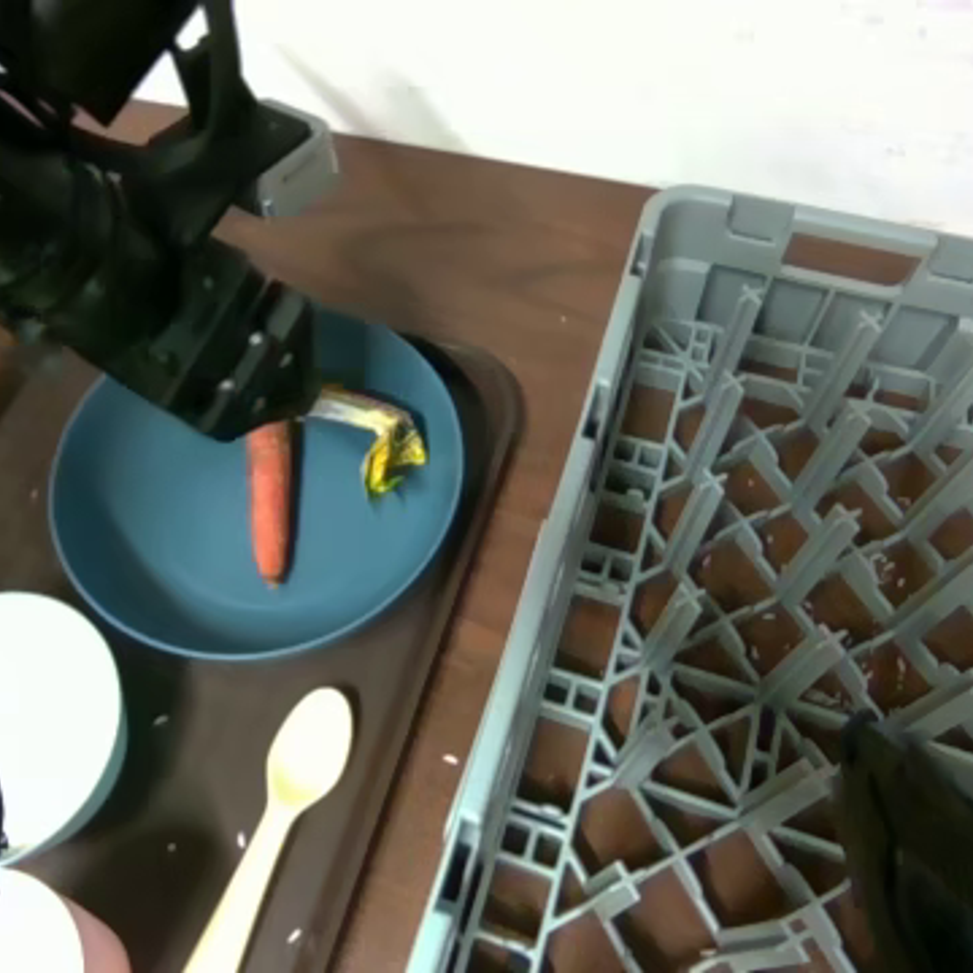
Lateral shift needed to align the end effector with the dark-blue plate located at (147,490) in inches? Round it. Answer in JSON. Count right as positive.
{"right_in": -5}

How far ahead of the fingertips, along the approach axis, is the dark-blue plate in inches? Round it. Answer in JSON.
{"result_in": 14}

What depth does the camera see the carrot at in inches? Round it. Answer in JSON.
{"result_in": 18}

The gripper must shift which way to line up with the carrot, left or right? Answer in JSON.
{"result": "left"}

